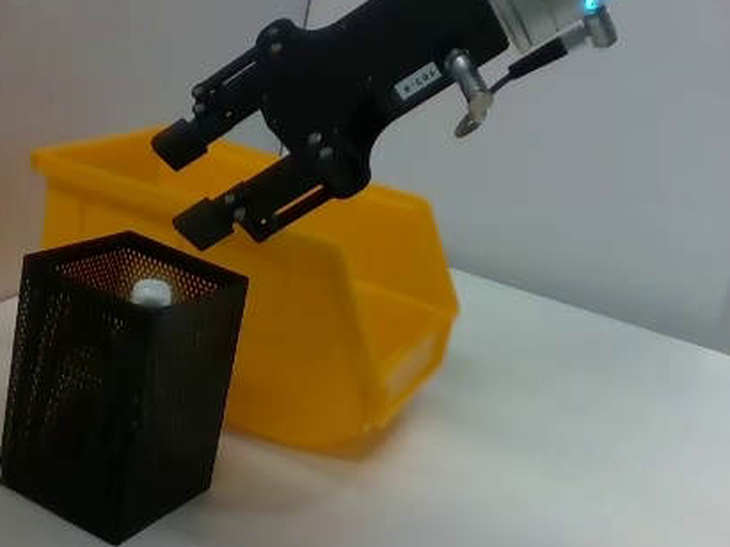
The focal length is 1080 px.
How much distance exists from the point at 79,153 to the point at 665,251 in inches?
20.57

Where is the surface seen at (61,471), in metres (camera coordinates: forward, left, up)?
(0.460, 0.131, -0.086)

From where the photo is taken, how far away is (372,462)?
57.6cm

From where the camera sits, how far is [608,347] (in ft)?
2.73

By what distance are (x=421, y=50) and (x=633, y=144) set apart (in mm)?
545

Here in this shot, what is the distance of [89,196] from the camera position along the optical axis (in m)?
0.56

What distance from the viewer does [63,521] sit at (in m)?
0.46

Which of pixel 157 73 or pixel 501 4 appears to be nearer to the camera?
pixel 501 4

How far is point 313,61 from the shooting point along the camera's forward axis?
1.330 ft

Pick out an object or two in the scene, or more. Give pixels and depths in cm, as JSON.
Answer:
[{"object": "pen holder", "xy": [125, 380], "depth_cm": 43.4}]

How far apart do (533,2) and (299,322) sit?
8.33 inches

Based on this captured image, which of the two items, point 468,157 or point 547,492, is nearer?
point 547,492

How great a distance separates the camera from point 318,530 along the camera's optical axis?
502mm

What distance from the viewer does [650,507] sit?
598mm

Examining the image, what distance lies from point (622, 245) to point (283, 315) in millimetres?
466

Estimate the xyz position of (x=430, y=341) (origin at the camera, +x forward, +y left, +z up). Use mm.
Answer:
(620, -37, -39)

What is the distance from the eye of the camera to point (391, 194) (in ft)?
2.10

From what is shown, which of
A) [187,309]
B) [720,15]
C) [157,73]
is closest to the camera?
[187,309]
